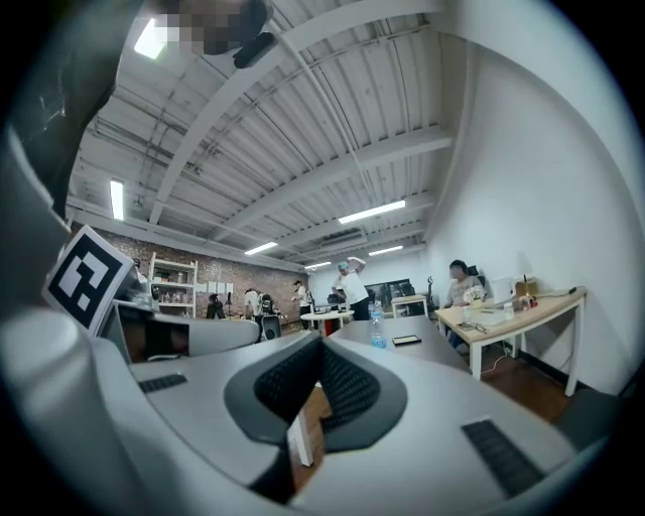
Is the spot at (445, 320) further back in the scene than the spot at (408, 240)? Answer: no
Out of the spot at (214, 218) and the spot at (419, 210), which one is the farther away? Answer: spot at (419, 210)
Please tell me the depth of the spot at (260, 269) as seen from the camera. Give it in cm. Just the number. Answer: 551
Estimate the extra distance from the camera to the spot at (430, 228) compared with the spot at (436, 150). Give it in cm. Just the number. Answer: 209
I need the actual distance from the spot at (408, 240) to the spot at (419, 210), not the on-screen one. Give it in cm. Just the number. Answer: 152
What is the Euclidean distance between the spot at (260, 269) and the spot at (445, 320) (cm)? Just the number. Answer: 566
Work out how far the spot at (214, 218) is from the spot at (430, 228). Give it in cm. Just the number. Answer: 596
